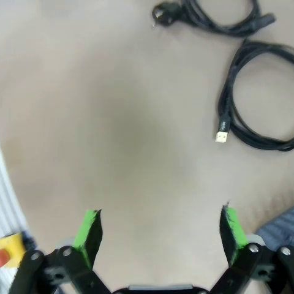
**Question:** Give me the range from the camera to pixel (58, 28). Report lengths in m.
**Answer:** 0.311m.

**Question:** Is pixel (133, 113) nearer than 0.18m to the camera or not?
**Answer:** Nope.

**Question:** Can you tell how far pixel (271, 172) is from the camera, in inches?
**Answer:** 11.0in.

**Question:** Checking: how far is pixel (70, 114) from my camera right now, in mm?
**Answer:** 302mm.

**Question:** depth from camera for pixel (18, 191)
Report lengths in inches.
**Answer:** 12.0in.

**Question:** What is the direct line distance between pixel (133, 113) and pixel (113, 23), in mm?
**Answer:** 151mm.

